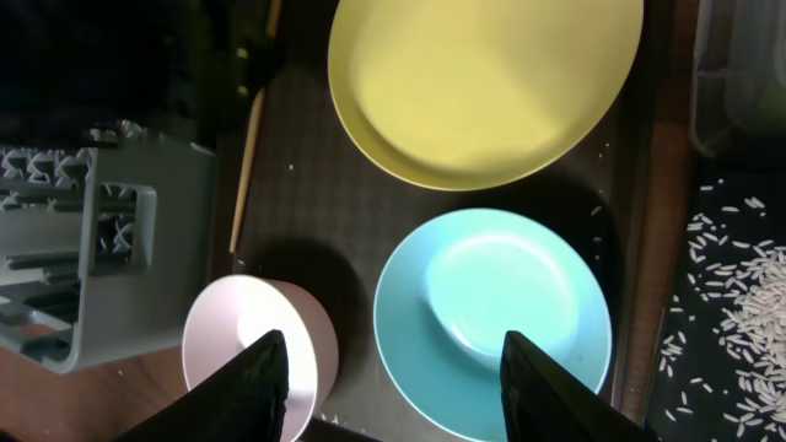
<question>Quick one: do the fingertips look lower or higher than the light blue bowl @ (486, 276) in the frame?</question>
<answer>lower</answer>
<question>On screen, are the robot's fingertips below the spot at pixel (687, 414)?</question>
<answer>no</answer>
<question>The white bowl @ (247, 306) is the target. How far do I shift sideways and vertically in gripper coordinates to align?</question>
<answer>left 11.0 centimeters and down 11.6 centimeters</answer>
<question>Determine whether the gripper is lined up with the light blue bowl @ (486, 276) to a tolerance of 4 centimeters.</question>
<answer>no</answer>
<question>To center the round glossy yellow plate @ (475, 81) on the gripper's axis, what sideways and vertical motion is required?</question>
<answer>right 5.3 centimeters and up 4.6 centimeters</answer>
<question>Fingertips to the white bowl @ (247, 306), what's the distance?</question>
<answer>23.9 centimeters</answer>
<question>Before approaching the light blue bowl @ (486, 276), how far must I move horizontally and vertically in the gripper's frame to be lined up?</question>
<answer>right 5.9 centimeters and down 6.2 centimeters</answer>
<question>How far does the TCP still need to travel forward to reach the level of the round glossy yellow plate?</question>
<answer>19.1 centimeters</answer>
